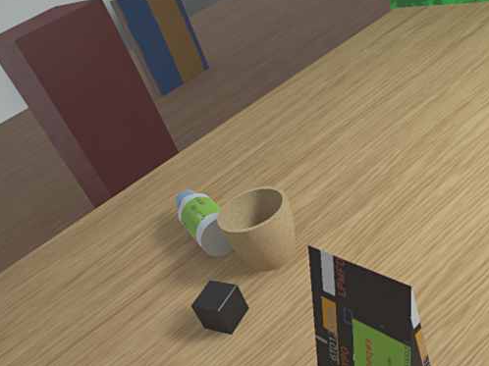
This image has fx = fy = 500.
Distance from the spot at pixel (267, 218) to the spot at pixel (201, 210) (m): 0.075
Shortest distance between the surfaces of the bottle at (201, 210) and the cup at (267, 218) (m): 0.012
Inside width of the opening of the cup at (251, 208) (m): 0.063
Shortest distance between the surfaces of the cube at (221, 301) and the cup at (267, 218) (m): 0.038
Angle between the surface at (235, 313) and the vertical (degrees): 0
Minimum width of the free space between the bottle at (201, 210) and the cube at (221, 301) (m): 0.068
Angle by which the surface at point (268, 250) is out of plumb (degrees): 10
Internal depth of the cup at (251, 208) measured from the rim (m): 0.059
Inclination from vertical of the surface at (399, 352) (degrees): 17
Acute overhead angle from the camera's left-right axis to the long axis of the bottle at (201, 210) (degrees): 63
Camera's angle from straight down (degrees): 62
